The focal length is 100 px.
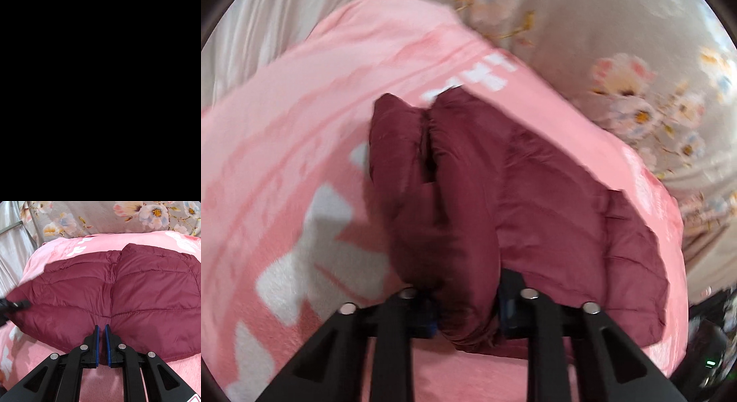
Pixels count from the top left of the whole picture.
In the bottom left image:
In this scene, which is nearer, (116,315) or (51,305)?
(116,315)

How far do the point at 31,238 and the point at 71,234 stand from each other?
33.7 centimetres

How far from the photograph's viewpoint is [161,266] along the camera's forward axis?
5.59 inches

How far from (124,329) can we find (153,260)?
14.4 centimetres

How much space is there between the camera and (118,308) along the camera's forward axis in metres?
0.132

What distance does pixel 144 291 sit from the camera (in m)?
0.125

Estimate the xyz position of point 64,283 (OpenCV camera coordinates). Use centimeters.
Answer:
(-7.9, -4.0, 19.8)

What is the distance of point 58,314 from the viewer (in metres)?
0.149

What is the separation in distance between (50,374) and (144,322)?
10.7 cm

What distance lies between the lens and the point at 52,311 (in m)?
0.155

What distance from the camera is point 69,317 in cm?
14.1

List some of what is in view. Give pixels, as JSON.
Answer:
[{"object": "pink fleece blanket", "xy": [192, 375]}, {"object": "floral sheet", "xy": [100, 218]}]

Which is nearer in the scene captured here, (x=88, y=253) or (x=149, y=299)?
(x=149, y=299)

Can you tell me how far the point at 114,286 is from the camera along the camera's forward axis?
0.163 metres

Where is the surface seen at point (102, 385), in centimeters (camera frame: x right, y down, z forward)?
(0.2, 10.9, 8.9)

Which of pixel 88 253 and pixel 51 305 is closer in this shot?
pixel 51 305

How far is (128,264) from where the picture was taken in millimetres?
167

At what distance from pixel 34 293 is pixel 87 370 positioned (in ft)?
0.684
